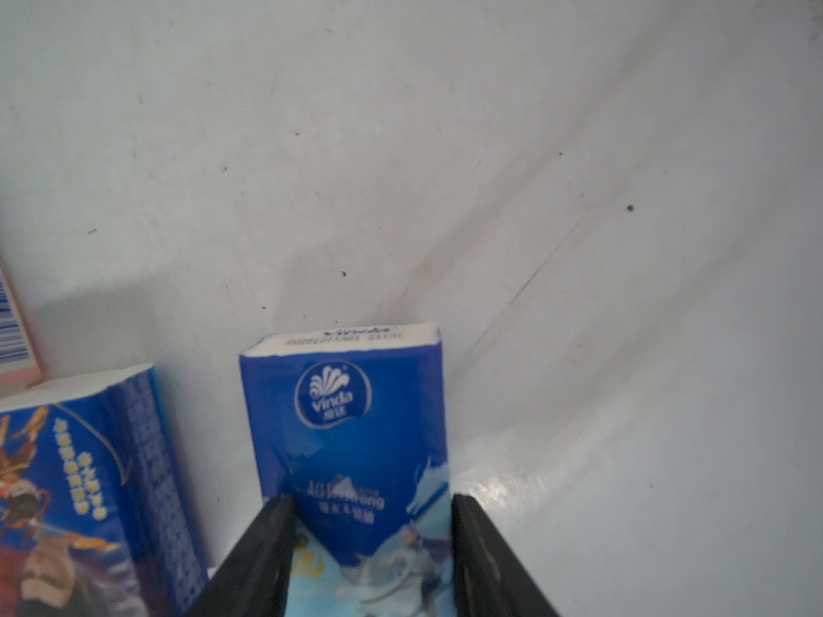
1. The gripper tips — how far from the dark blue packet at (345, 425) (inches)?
1.3 inches
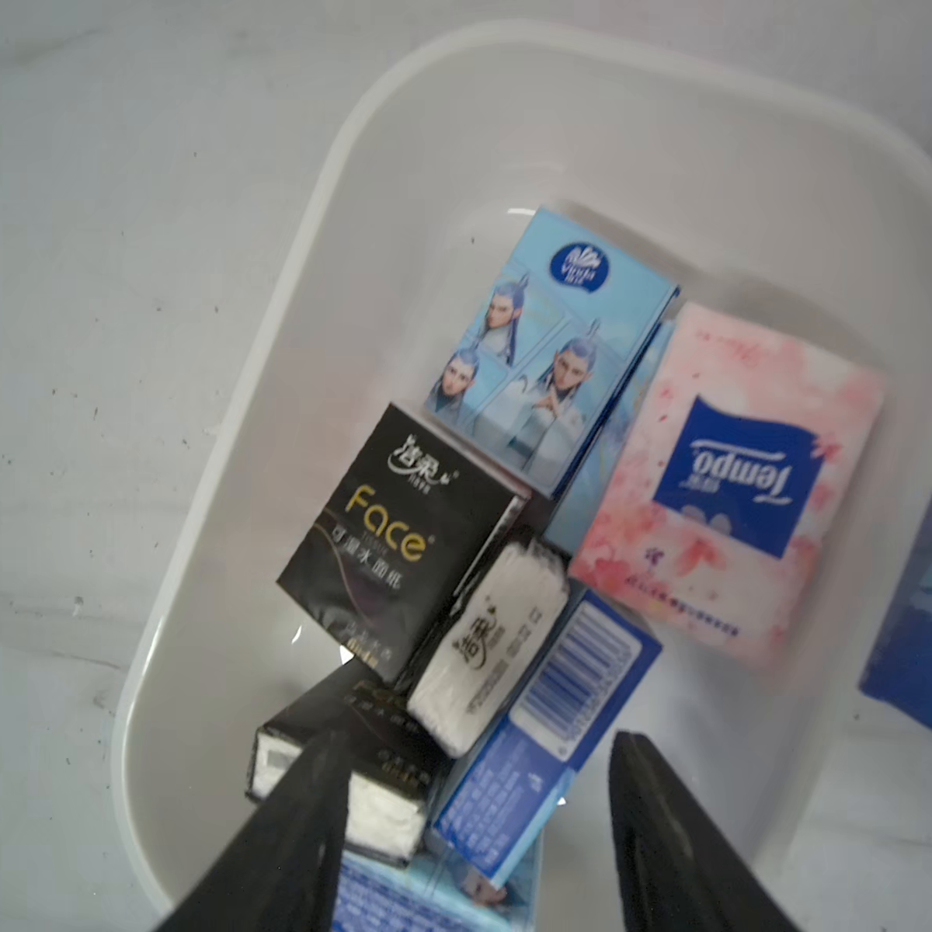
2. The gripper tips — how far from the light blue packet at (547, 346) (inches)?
4.3 inches
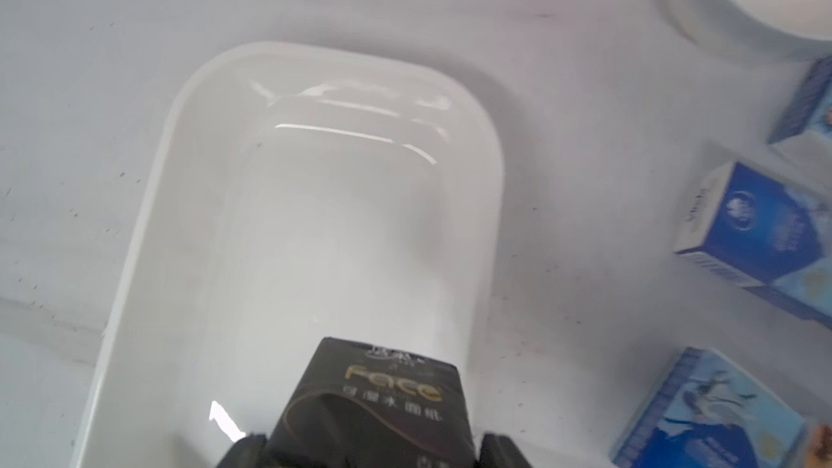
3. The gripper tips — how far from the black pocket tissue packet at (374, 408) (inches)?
0.4 inches
